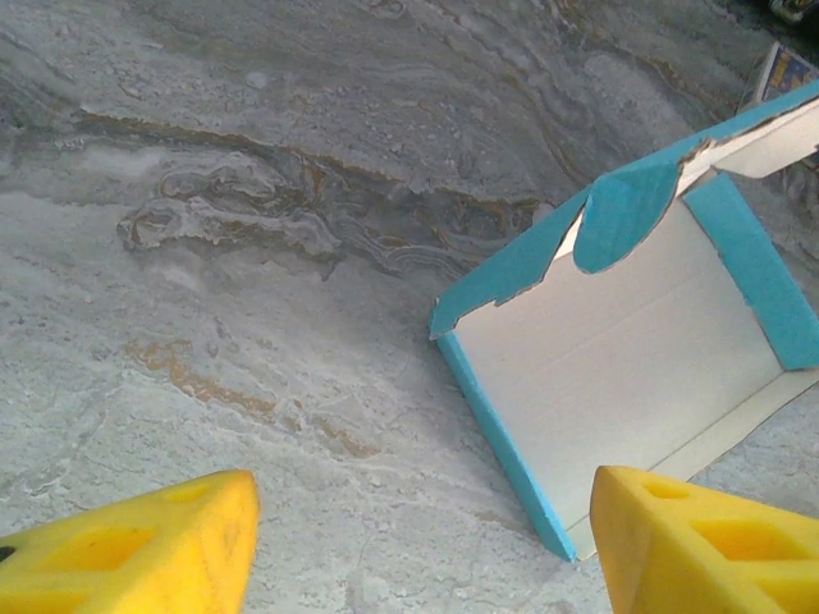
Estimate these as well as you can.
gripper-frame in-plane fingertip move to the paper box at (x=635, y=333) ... 125 millimeters to the right, 68 millimeters down
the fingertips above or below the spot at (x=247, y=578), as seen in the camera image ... above
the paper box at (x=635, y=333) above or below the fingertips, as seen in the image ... above
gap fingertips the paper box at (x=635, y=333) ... 237 millimeters
